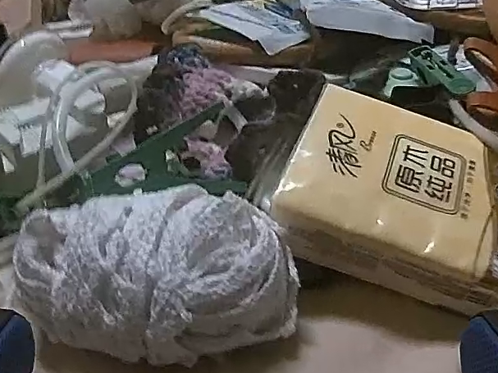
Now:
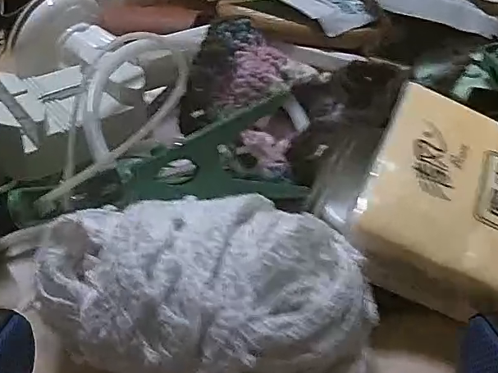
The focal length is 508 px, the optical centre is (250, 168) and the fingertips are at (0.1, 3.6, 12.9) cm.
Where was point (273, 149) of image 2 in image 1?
[218, 155]
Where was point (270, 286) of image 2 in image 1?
[199, 252]
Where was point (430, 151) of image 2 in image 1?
[341, 138]
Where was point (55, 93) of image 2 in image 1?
[29, 120]
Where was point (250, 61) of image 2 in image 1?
[196, 82]
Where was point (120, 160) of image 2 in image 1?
[82, 169]
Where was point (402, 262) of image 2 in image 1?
[321, 234]
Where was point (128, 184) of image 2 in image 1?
[88, 185]
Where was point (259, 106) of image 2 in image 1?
[197, 115]
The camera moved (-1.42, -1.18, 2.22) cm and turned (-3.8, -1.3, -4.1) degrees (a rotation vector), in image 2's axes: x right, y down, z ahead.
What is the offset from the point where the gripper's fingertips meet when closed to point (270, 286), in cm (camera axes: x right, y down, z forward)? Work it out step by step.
In image 1: (199, 252)
Lens distortion: small
With the camera's turn undone = (199, 252) rotated by (3.8, 1.3, 4.1) degrees = (206, 214)
Parallax in y = 214 - 286 = -72 px
Pixels from centre = 214 - 168 = 46 px
Depth = (focal length × move down - pixels from centre × move ahead) / parallax = (508 × (-1.18) - 46 × 2.22) / (-72) = (-599.44 - 102.12) / (-72) = -701.56 / (-72) = 9.7 cm
Right of the camera = (x - centre x) × depth / focal length = (270 - 250) × 9.7 / 508 = 0.4 cm
Down from the camera = (y - centre y) × depth / focal length = (286 - 168) × 9.7 / 508 = 2.3 cm
Offset = (right, down, depth) - fingertips = (0.4, 2.3, 9.7) - (0.1, 3.6, 12.9) = (0.3, -1.3, -3.2) cm
If I closed now, would that point be between the fingertips? no
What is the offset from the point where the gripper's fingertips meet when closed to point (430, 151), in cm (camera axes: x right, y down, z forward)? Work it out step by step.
In image 1: (341, 138)
Lens distortion: too large to triangulate
Depth ≈ 12.0 cm
Right of the camera = (x - centre x) × depth / focal length = (430 - 250) × 12.0 / 508 = 4.3 cm
Down from the camera = (y - centre y) × depth / focal length = (151 - 168) × 12.0 / 508 = -0.4 cm
Offset = (right, down, depth) - fingertips = (4.3, -0.4, 12.0) - (0.1, 3.6, 12.9) = (4.2, -4.0, -0.9) cm
If I closed now, would that point be between the fingertips? no
